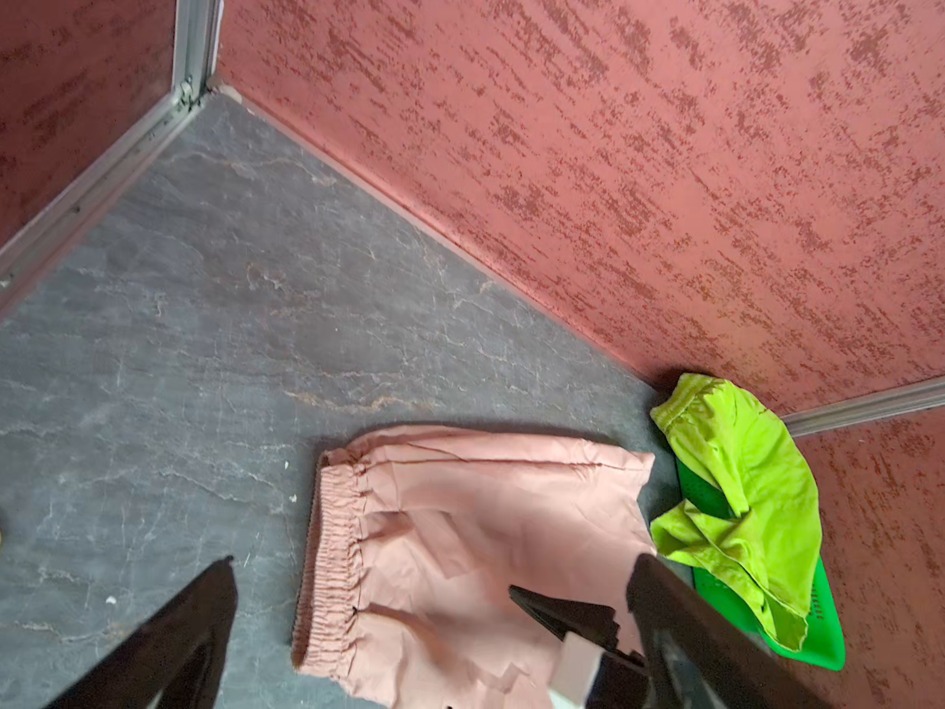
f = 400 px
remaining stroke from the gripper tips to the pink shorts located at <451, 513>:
24.2 centimetres
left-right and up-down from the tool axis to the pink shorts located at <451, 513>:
2.3 centimetres right / 24.1 centimetres down
